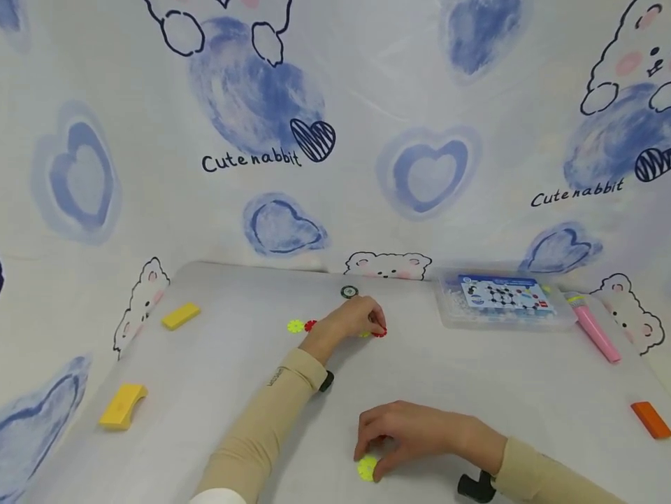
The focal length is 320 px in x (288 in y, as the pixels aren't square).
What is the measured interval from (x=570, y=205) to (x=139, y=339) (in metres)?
0.866

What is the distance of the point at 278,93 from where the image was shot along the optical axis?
0.452m

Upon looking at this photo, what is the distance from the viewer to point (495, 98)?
46.5 centimetres

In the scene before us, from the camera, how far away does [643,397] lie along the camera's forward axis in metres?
0.544

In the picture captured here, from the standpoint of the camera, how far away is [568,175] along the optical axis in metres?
0.568

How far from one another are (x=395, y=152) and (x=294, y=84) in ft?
0.541

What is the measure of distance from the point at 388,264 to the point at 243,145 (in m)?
0.402

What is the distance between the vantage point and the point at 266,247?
722 mm

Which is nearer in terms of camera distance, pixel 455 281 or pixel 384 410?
pixel 384 410

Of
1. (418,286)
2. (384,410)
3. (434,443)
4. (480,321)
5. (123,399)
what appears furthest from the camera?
(418,286)

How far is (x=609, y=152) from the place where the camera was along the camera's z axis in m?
0.529

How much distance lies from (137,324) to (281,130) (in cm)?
45.5

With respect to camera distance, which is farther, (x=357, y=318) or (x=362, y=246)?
(x=362, y=246)

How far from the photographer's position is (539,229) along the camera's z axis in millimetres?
644

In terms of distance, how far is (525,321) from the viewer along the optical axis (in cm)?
65.4

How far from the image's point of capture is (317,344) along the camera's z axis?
499 mm

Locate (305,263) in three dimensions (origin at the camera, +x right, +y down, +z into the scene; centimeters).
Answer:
(-6.7, 2.9, 76.2)

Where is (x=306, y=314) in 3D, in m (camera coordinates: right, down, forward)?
(-0.058, 0.144, 0.681)

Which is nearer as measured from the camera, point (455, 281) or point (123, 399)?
point (123, 399)

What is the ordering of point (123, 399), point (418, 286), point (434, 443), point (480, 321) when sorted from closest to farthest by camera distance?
point (434, 443), point (123, 399), point (480, 321), point (418, 286)

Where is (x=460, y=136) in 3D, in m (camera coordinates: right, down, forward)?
(0.197, -0.201, 0.491)

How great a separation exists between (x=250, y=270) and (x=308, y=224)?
212mm

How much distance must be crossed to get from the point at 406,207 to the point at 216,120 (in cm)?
33.7
